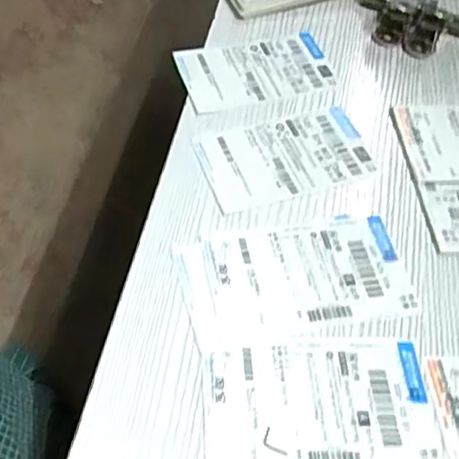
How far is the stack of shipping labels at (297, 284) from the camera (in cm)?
37.3
